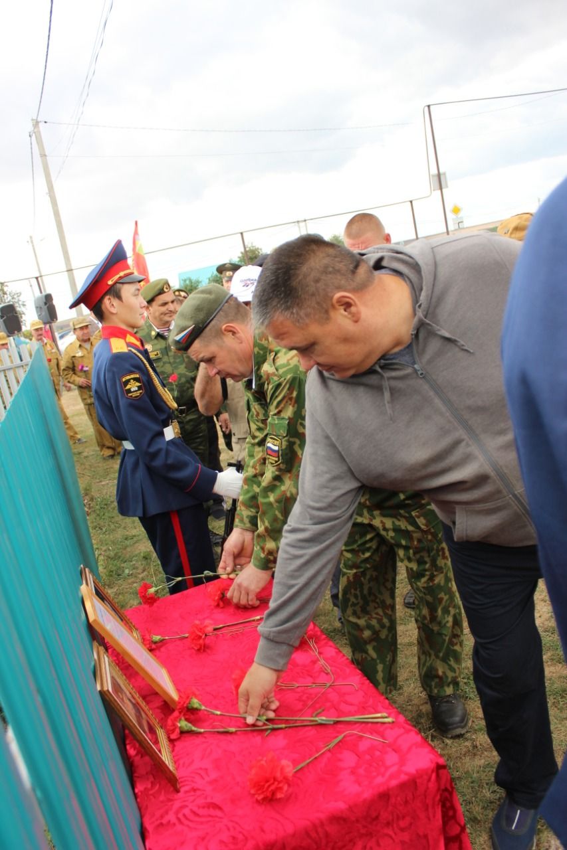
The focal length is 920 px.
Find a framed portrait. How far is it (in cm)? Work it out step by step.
Location: (133, 713)
Endpoints: (93, 643), (178, 789)
Size in pixels = √((178 - 93)² + (789 - 643)²) = 169 px
True size ≈ 37.0 cm
Depth = focal length · true size / size in pixels = 920 · 37.0 / 169 = 201.4 cm
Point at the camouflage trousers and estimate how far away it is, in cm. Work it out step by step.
Location: (377, 592)
Endpoints: (379, 489), (427, 692)
Size in pixels = √((427 - 379)² + (692 - 489)²) = 209 px
True size ≈ 66.9 cm
Depth = focal length · true size / size in pixels = 920 · 66.9 / 209 = 294.5 cm
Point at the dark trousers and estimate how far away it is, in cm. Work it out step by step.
Location: (506, 662)
Endpoints: (486, 545), (532, 807)
Size in pixels = √((532 - 486)² + (807 - 545)²) = 266 px
True size ≈ 68.3 cm
Depth = focal length · true size / size in pixels = 920 · 68.3 / 266 = 236.2 cm
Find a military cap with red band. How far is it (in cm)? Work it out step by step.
Location: (106, 277)
Endpoints: (69, 309), (127, 257)
Size in pixels = √((127 - 69)² + (309 - 257)²) = 78 px
True size ≈ 27.9 cm
Depth = focal length · true size / size in pixels = 920 · 27.9 / 78 = 329.1 cm
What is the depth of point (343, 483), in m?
2.25
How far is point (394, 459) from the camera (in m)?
2.19
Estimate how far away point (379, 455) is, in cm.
219.3
